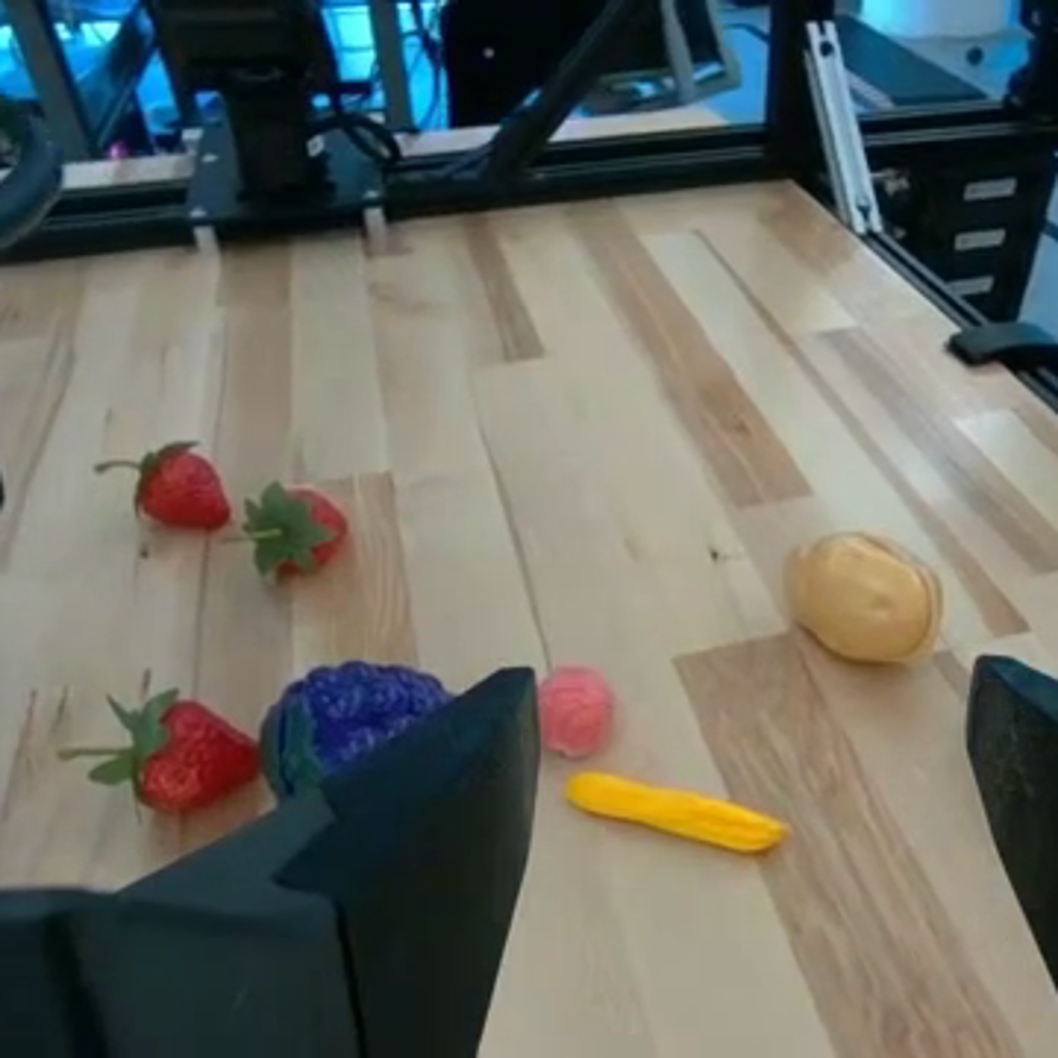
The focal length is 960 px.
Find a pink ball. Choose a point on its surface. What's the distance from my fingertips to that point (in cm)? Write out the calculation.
Where the fingertips would meet: pixel (750, 705), depth ≈ 11.0 cm
Pink ball: pixel (577, 695), depth ≈ 30.6 cm
Ahead = object depth - fingertip depth = 30.6 - 11.0 = 19.6 cm
Right of the fingertips ≈ -3.7 cm
Down from the fingertips ≈ 3.1 cm
Distance = √(ahead² + right² + down²) = √(19.6² + (-3.7)² + 3.1²) = 20.2 cm
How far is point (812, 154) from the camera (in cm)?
70.2
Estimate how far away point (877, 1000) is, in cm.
25.1
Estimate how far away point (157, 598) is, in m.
0.365
